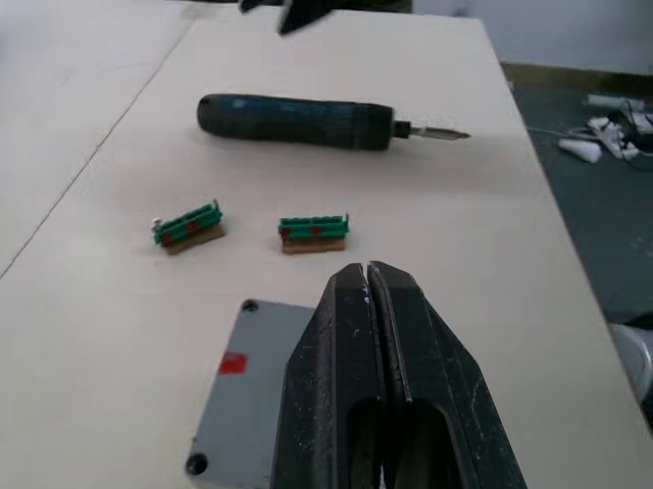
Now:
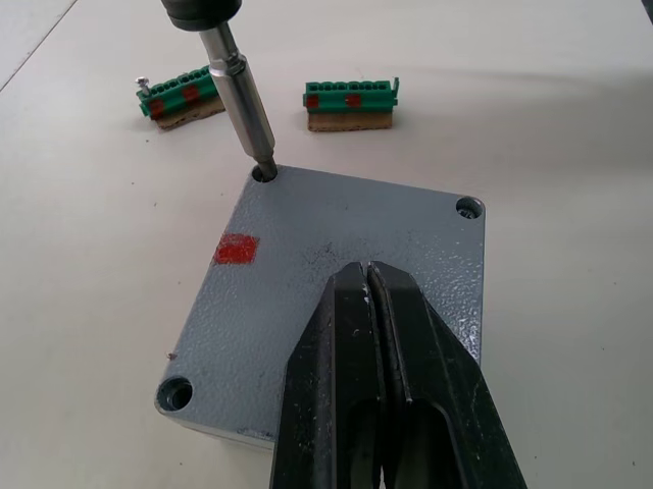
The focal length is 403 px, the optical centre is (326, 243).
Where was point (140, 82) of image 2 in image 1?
[156, 222]
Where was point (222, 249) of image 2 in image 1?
[224, 363]
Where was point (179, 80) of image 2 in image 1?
[183, 218]
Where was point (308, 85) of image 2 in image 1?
[281, 220]
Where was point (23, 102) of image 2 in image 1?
[60, 234]
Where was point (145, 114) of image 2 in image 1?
[156, 243]
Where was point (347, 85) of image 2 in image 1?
[310, 219]
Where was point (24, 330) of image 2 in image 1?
[70, 422]
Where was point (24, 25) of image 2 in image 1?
[59, 169]
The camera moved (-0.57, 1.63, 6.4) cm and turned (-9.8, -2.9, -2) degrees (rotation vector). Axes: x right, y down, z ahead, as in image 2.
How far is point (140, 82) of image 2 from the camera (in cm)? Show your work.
Match in image 1: (156, 222)
Lens distortion: small
Without the rotation = (156, 222) rotated by (9.8, 2.9, 2) degrees = (178, 147)
Shift in y = 147 - 82 = 65 px
Pixels from centre = 147 - 243 = -96 px
Depth = (focal length * move down - pixels from centre * move ahead) / shift = (403 * 1.63 - (-96) * 6.4) / 65 = (656.89 - (-614.4)) / 65 = 1271.29 / 65 = 19.6 cm
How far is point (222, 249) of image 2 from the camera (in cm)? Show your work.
Match in image 1: (224, 363)
Lens distortion: small
Without the rotation = (224, 363) rotated by (9.8, 2.9, 2) degrees = (246, 287)
Shift in y = 287 - 249 = 38 px
Pixels from centre = 287 - 243 = 44 px
Depth = (focal length * move down - pixels from centre * move ahead) / shift = (403 * 1.63 - 44 * 6.4) / 38 = (656.89 - 281.6) / 38 = 375.29 / 38 = 9.9 cm
